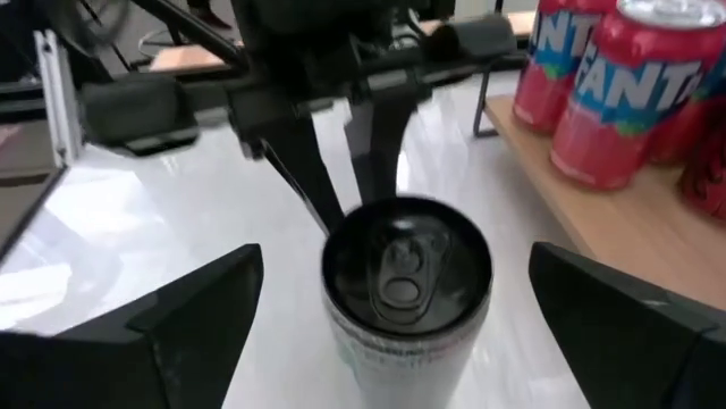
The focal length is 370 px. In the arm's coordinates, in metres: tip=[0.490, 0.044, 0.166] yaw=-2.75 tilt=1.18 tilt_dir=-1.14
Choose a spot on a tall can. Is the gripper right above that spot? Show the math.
Tall can: at (653, 46)
Spot straight below the gripper: (398, 284)
Error right in the image: about 0.149 m
Error up in the image: about 0.136 m
Image right, in the arm's axes = (cos(yaw), sin(yaw)) = (cos(-2.75), sin(-2.75)) = (-0.924, -0.382)
Image up, in the arm's axes = (-sin(yaw), cos(yaw)) = (0.382, -0.924)
Move = error right * image right + error up * image up = 0.149 * (-0.924, -0.382) + 0.136 * (0.382, -0.924) = (-0.086, -0.183) m
New position = tip + move = (0.490, 0.044) + (-0.086, -0.183) = (0.404, -0.139) m
Distance to move = sqrt((-0.086)^2 + (-0.183)^2) = 0.202 m
Lined up (within 0.02 m)? 0.202 >= 0.02, so no
